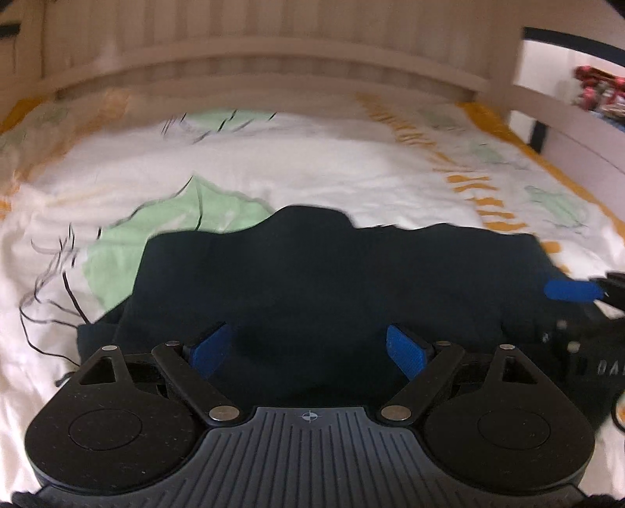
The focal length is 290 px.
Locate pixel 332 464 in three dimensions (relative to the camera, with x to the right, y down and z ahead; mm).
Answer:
(4, 39, 46)

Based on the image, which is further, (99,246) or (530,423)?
(99,246)

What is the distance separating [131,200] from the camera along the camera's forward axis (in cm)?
30.9

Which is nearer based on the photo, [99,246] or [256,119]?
[99,246]

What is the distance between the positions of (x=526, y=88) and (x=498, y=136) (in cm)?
28.1

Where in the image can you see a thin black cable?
[49, 321]

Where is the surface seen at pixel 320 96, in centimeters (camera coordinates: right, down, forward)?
(3.2, -47.3, 73.3)

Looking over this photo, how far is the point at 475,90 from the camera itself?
2.744 ft

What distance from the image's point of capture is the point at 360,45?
2.433 feet

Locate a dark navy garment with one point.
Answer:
(332,281)

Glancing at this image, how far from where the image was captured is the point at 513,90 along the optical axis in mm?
723

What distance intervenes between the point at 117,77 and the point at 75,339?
0.997 metres

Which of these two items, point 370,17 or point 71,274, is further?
point 370,17

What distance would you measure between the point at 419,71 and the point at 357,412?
1.087 meters

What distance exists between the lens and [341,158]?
0.416 m

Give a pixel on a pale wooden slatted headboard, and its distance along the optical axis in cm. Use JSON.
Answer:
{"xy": [273, 51], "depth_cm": 73.2}

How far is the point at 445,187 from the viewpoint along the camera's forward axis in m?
0.387

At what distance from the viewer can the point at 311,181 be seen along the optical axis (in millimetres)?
373

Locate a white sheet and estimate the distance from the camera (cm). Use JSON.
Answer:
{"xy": [312, 164], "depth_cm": 40.1}

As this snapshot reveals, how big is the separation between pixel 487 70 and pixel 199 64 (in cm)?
108.3

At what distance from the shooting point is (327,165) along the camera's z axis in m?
0.405
